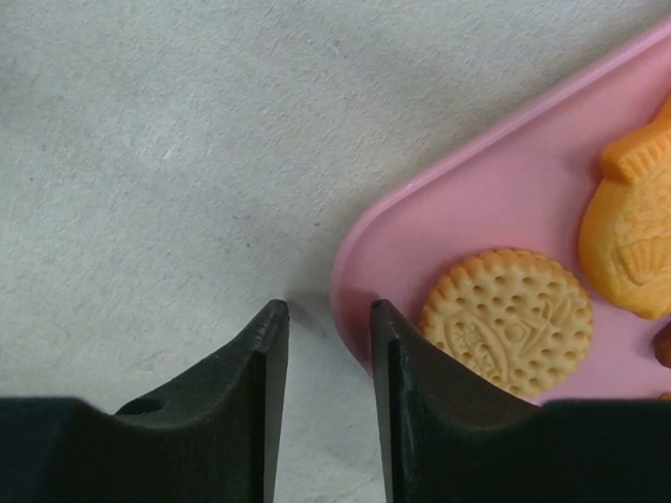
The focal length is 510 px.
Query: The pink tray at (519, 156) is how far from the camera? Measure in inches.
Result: 5.2 inches
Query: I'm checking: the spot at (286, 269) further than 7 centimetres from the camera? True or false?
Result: True
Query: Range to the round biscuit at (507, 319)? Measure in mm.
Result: 139 millimetres
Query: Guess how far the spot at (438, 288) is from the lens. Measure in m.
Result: 0.140 metres
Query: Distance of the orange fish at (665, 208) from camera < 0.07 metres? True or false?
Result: False
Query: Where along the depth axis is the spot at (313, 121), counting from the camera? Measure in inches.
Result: 5.3 inches
